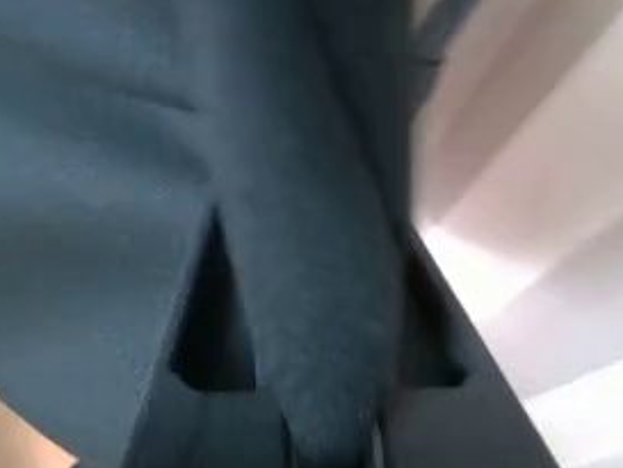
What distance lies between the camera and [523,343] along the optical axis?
888 millimetres

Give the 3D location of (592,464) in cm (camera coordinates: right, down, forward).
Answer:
(32.2, 26.6, 90.1)

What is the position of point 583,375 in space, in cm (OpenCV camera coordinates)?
(28.8, 15.0, 82.9)

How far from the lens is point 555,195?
0.73 meters

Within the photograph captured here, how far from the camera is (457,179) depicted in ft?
2.63

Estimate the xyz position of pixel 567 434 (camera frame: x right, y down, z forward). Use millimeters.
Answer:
(297, 234, 908)

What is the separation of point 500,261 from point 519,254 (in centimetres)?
2.4

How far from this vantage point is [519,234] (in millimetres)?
792

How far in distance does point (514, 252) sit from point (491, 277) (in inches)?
2.27

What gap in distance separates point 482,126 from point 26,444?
2.400 ft

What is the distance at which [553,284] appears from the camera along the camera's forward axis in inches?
31.89

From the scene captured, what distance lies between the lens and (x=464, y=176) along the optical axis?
782mm

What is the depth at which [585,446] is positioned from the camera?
0.89 meters

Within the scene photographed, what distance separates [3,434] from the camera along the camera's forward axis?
991 mm

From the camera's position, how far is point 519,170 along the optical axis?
729 mm
